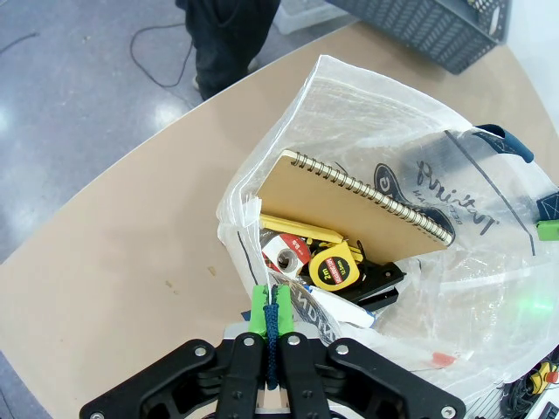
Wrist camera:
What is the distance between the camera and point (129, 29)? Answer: ~122.3 centimeters
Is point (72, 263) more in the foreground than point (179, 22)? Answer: yep
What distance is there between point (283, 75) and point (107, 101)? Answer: ~111.7 centimeters
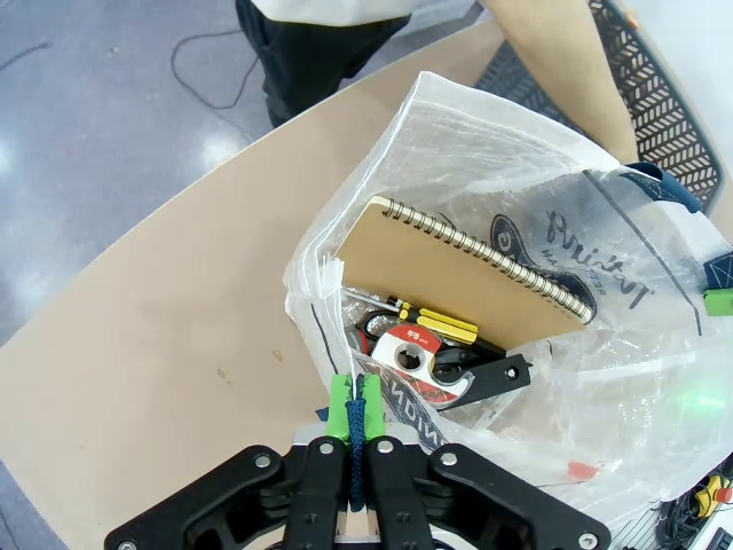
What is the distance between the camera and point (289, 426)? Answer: ~38.9 centimeters
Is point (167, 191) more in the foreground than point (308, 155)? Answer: nope
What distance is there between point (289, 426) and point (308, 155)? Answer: ~27.4 centimeters
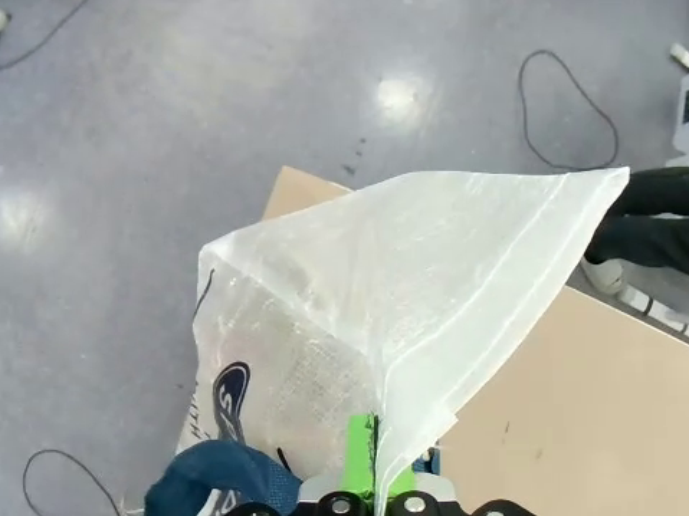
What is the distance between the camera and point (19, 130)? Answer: ~121.5 centimeters
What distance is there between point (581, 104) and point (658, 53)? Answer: ~47.9 centimeters
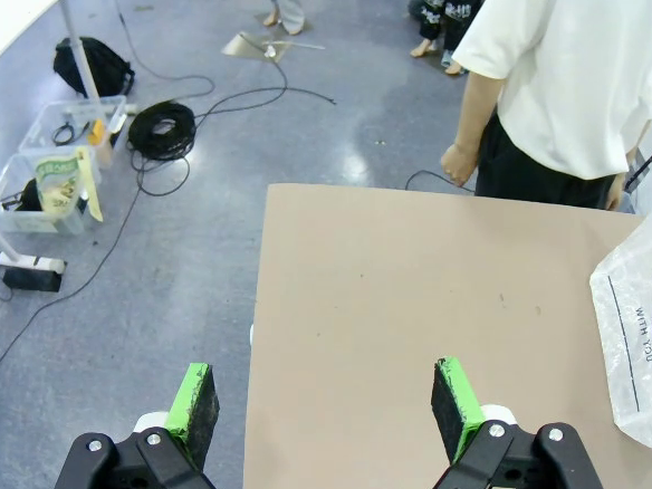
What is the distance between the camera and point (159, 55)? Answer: ~224.2 centimeters
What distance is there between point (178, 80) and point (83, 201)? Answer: ~94.2 centimeters
